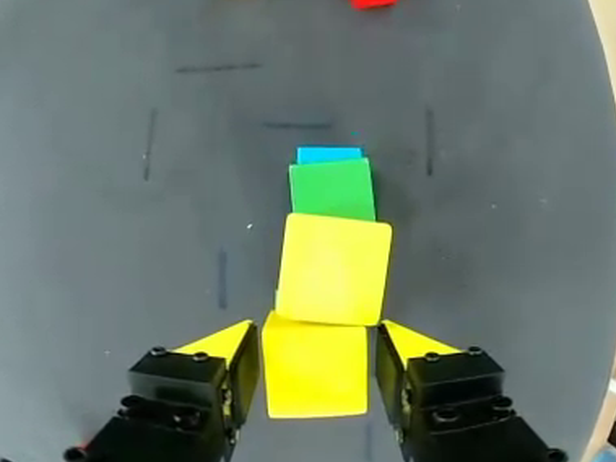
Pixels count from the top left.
### What's the z-distance of pixel (309,405) from the camera? [centimetres]
9.6 centimeters

### Estimate the camera's range to pixel (428,47). [centimetres]
18.3 centimeters

### distance camera pixel (197,301)
[centimetres]
18.4 centimeters

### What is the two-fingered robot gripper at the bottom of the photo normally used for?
Grasping and moving objects

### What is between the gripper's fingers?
A yellow block is between the gripper's fingers.

### Is pixel (268,85) or the small yellow plastic cube at (314,374) the nearer one?
the small yellow plastic cube at (314,374)

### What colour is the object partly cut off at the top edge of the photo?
It is red.

